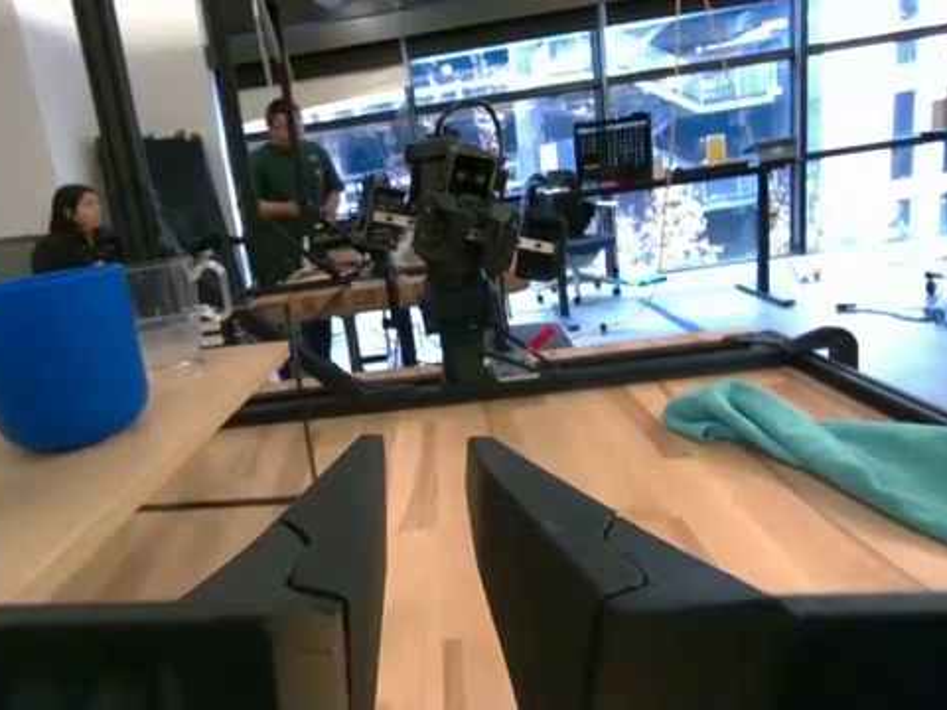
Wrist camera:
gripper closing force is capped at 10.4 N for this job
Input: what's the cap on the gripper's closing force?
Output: the closing force is capped at 10.4 N.
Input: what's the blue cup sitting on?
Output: a light wooden board or shelf
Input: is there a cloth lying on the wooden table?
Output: yes, there is
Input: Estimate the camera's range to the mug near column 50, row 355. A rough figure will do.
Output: Somewhere near 32 centimetres.
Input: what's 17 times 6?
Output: 102
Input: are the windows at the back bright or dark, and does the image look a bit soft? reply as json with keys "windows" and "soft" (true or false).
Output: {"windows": "bright", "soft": true}
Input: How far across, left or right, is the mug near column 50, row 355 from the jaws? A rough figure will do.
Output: That's 18 centimetres left.
